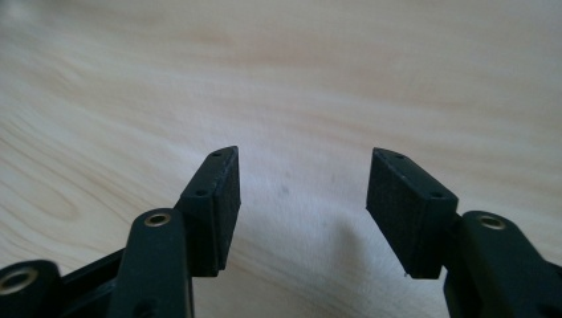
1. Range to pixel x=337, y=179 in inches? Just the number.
5.7
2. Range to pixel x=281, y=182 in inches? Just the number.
5.6
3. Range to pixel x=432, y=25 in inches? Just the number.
8.6
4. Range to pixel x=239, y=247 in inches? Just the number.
5.0
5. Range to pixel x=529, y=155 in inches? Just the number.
6.1
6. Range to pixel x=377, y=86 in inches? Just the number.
7.1
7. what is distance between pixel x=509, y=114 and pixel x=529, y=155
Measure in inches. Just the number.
1.2
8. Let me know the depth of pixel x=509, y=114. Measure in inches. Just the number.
6.8
